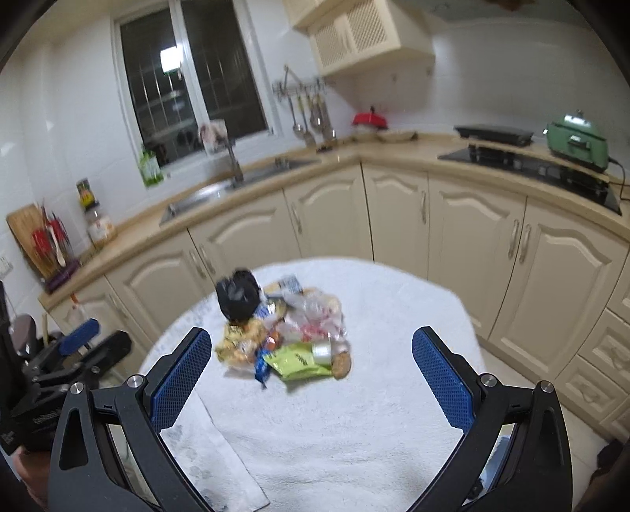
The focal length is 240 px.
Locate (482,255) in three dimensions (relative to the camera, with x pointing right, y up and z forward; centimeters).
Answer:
(65.3, 1.4, 74.3)

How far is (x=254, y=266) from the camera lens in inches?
42.79

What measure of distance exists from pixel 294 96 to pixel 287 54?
34.7 cm

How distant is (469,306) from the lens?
89.5 centimetres

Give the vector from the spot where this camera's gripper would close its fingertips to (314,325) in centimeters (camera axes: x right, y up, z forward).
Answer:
(0.7, -5.5, 19.7)

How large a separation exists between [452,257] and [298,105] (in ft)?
4.431

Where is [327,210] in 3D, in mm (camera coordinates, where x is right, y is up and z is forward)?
(86, 232, 1144)

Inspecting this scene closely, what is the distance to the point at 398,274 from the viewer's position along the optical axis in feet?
1.416

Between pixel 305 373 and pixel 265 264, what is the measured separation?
2.779ft

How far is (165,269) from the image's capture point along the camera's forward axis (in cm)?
89.8

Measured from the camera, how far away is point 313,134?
1.553 meters

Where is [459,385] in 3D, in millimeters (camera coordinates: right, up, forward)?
(52, -44, 64)

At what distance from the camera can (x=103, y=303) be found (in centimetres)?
79.3

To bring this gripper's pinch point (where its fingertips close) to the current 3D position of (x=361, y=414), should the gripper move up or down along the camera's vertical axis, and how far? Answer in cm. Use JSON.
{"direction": "down", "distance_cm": 14.6}

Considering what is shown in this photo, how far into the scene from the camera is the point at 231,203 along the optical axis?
929 mm

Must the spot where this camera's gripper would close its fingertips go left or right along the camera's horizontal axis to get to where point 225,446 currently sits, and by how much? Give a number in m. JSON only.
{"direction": "left", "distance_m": 0.107}

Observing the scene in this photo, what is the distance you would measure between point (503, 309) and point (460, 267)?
26.6 cm

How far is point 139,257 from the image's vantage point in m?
0.822

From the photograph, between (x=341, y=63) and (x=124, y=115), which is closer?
(x=124, y=115)

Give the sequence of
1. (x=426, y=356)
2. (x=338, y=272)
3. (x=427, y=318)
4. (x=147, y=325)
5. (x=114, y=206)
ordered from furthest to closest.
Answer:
(x=114, y=206) > (x=147, y=325) > (x=338, y=272) > (x=427, y=318) > (x=426, y=356)

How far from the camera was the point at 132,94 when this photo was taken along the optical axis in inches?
38.08

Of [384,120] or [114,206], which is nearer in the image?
[114,206]

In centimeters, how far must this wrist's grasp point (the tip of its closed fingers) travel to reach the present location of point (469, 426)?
9.5

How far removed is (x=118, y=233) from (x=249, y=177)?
91.2 cm

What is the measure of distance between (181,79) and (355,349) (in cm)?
173.8

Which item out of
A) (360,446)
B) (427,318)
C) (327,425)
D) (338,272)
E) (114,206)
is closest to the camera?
(360,446)

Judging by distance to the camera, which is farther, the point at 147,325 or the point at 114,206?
the point at 114,206
